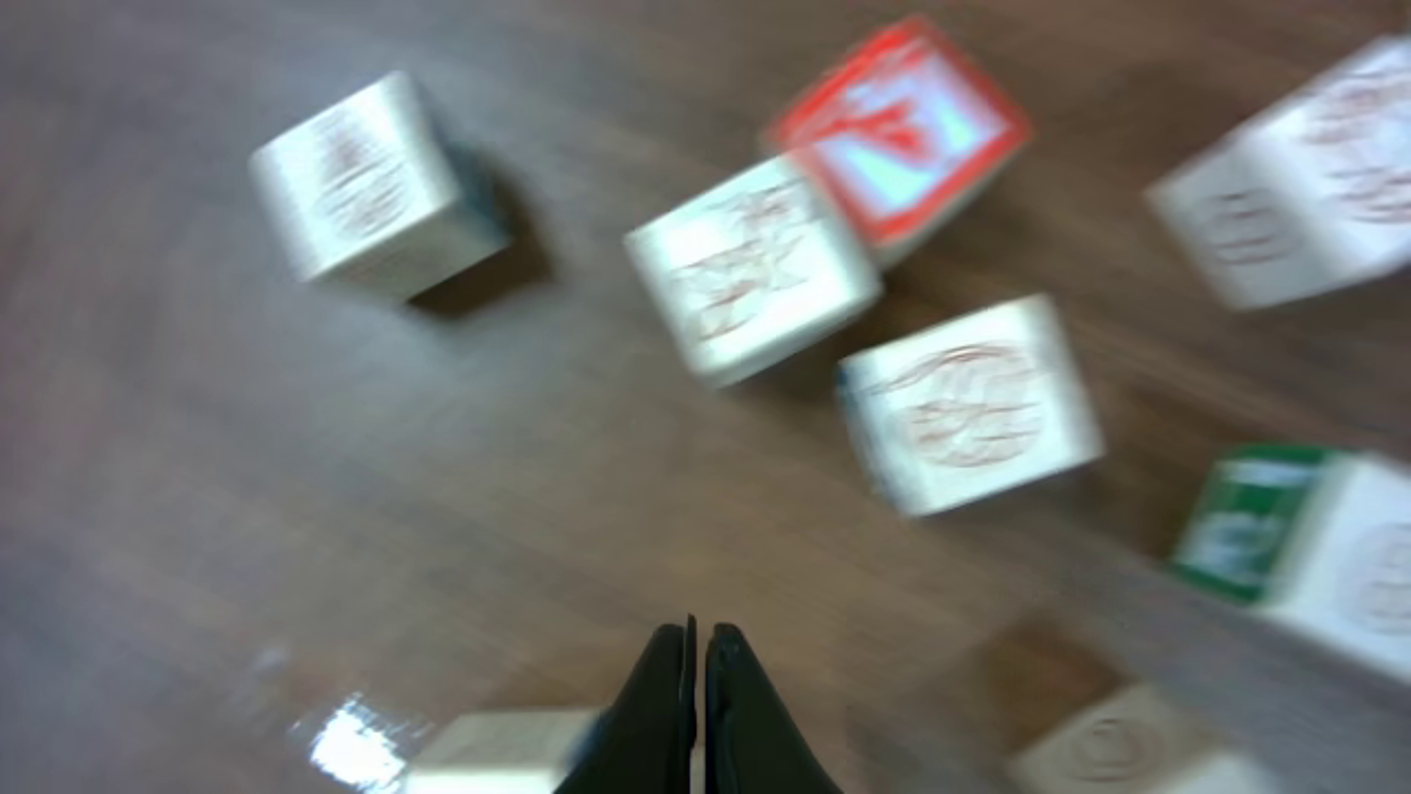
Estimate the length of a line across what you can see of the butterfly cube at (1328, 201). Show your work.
True size ≈ 3.1 cm
Endpoints: (1271, 109), (1374, 273)
Size in the image = √((1374 − 1271)² + (273 − 109)²) = 194 px
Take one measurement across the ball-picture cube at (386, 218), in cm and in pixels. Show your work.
True size ≈ 3.7 cm
Endpoints: (327, 112), (424, 287)
Size in the image = √((424 − 327)² + (287 − 112)²) = 200 px
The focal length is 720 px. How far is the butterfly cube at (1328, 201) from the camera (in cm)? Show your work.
Distance from the camera = focal length × true size / size in the image = 720 × 3.1 / 194 = 11.5 cm
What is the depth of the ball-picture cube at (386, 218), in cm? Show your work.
Distance from the camera = focal length × true size / size in the image = 720 × 3.7 / 200 = 13.3 cm
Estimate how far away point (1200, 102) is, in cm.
14.4
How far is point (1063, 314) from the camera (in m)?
0.145
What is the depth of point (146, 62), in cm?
17.1
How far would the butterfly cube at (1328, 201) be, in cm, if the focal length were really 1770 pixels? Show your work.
Distance from the camera = focal length × true size / size in the image = 1770 × 3.1 / 194 = 28.3 cm
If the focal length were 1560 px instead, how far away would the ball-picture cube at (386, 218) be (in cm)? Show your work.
Distance from the camera = focal length × true size / size in the image = 1560 × 3.7 / 200 = 28.9 cm
